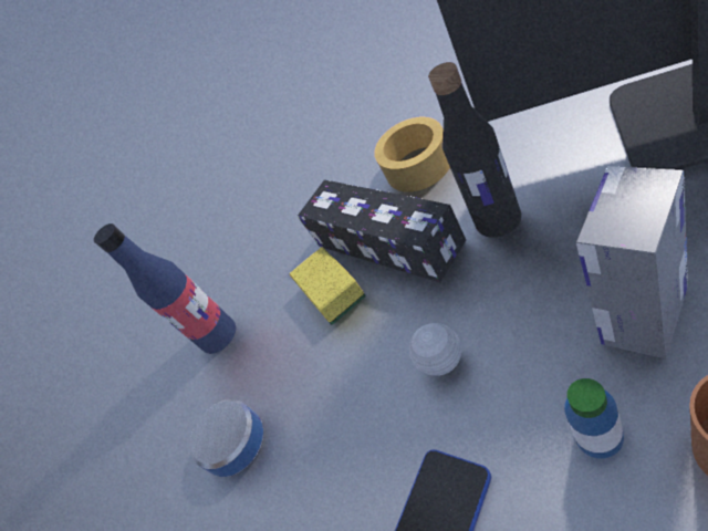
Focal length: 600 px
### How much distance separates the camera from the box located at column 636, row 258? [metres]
~0.473 m

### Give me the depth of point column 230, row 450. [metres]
~0.680 m

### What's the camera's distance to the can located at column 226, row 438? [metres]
~0.693 m

